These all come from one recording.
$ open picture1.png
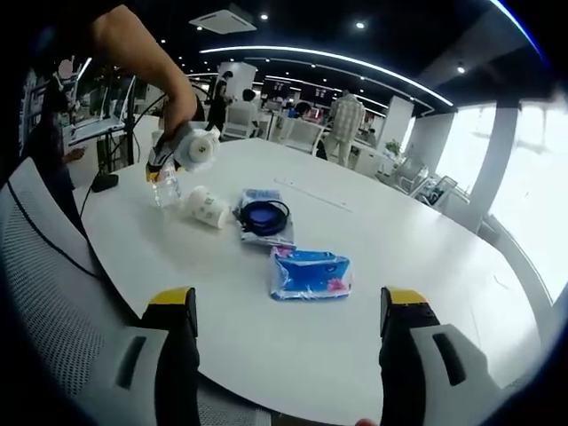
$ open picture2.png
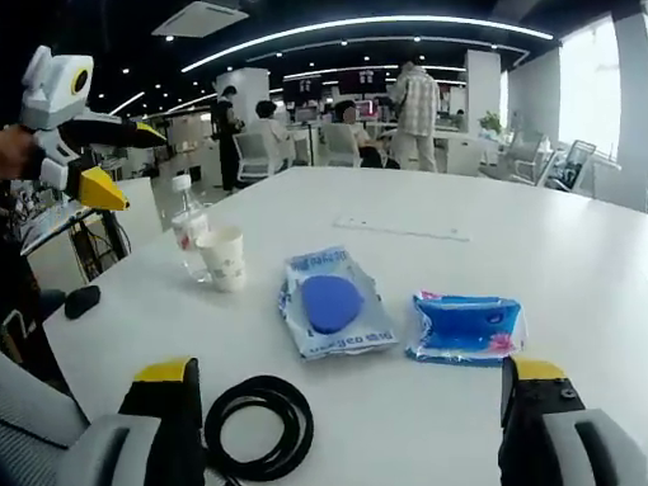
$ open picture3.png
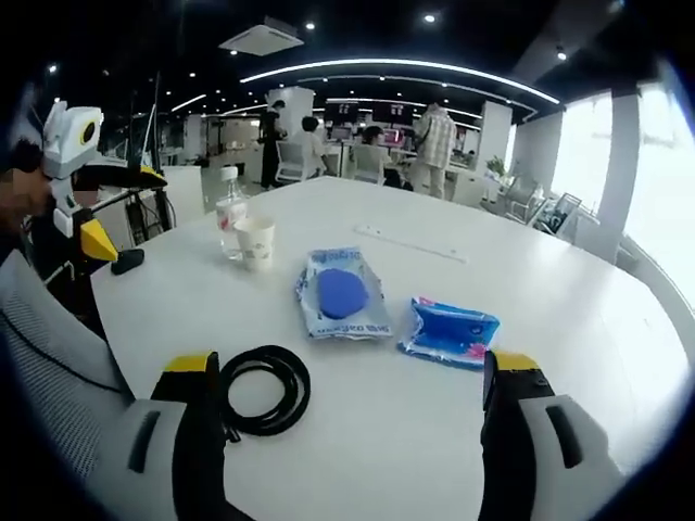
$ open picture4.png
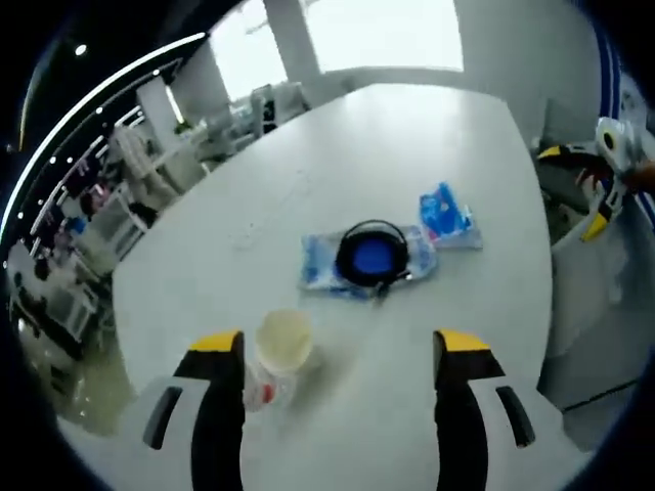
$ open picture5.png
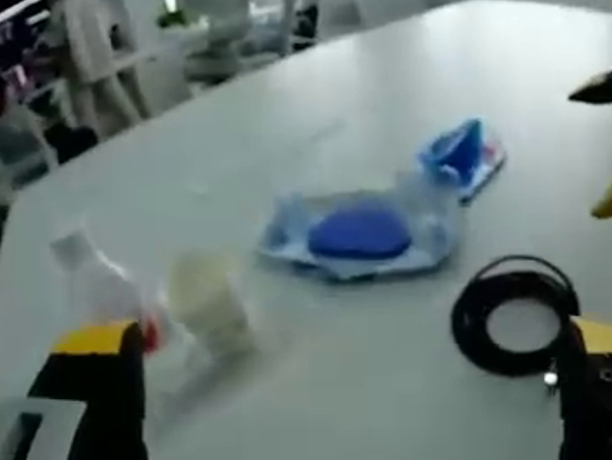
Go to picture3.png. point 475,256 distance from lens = 0.52 m
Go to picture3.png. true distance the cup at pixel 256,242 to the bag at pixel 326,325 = 0.18 m
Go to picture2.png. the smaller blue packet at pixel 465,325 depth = 0.26 m
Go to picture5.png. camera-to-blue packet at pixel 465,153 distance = 0.43 m
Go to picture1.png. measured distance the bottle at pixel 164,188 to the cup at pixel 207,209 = 0.11 m
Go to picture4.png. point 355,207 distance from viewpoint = 0.45 m
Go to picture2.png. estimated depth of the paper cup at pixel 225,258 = 0.37 m
